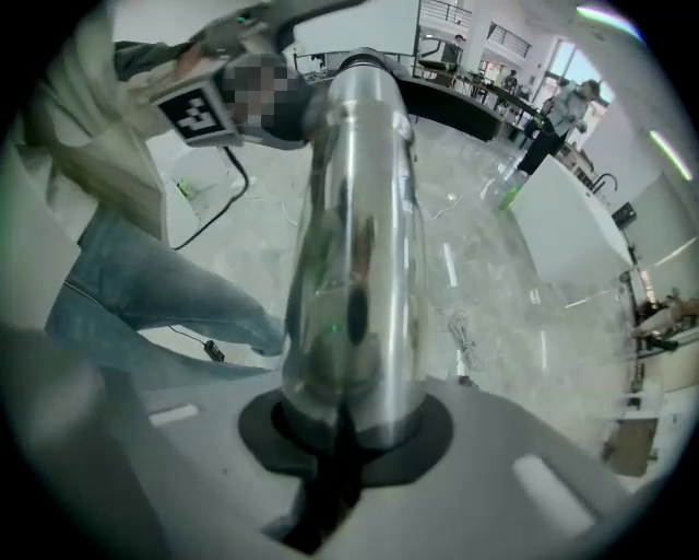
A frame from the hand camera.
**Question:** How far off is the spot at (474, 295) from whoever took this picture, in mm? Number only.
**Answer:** 736

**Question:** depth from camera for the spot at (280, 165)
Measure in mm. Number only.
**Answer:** 1119

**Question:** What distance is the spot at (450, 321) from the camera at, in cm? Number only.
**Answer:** 69.2

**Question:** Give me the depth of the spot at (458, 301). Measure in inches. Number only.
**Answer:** 28.7

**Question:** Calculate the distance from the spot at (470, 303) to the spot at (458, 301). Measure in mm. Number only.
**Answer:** 72

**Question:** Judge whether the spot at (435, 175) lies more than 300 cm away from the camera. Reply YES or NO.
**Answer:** NO.

